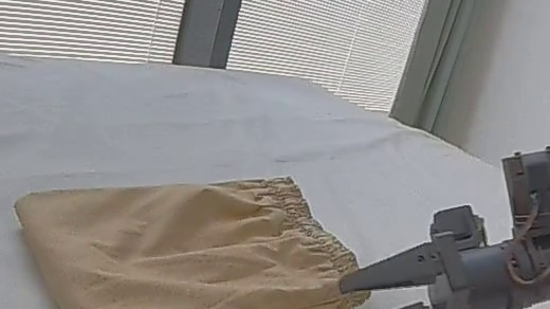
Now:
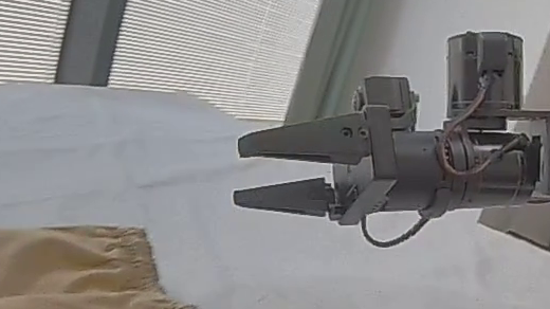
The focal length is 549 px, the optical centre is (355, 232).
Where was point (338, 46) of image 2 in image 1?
[446, 35]
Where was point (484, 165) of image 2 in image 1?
moved
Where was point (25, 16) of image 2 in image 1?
[137, 6]
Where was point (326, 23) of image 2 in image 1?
[434, 13]
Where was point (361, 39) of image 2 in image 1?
[469, 27]
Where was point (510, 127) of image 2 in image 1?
moved
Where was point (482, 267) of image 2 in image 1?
out of view
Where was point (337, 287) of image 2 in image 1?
hidden
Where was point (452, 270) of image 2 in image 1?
out of view
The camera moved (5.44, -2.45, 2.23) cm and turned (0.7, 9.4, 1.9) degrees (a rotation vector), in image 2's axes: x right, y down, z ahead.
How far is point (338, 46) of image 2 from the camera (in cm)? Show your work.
Same point in image 1: (446, 35)
Lens distortion: too large to triangulate
Depth ≈ 212.7 cm
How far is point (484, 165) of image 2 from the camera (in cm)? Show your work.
Same point in image 1: it moved, so can't triangulate
Depth ≈ 35.8 cm
